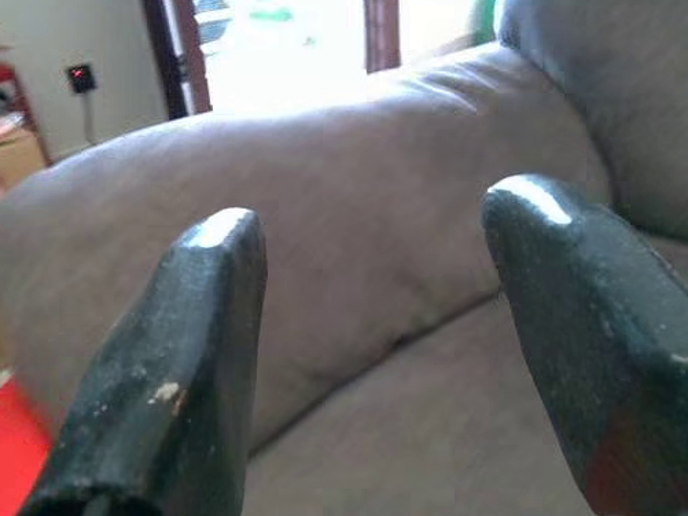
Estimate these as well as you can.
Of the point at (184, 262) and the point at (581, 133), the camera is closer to the point at (184, 262).
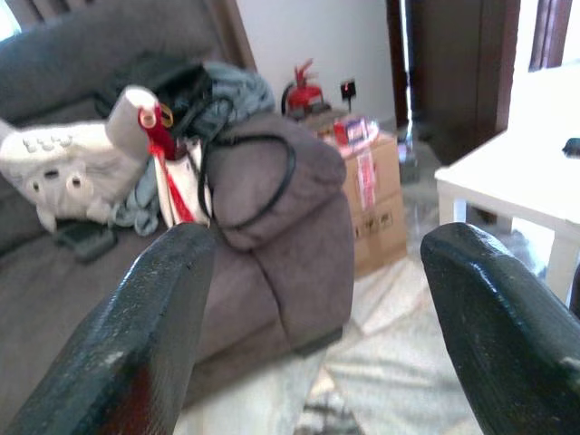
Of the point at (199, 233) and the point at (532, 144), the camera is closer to the point at (199, 233).
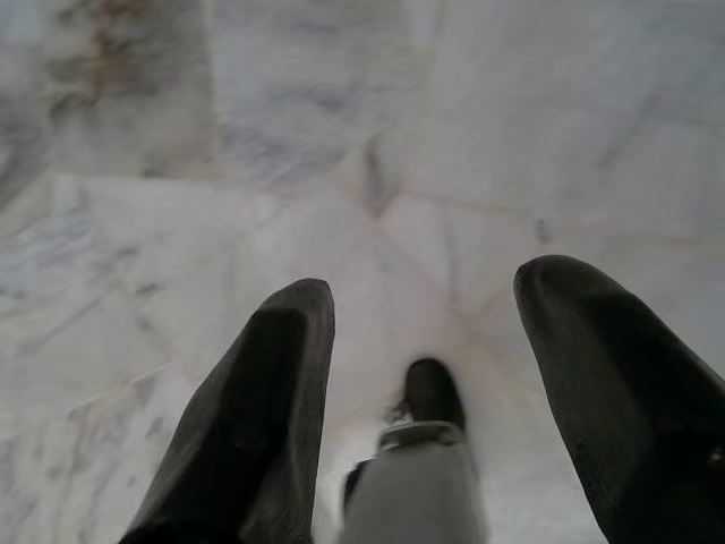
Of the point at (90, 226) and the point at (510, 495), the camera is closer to the point at (510, 495).
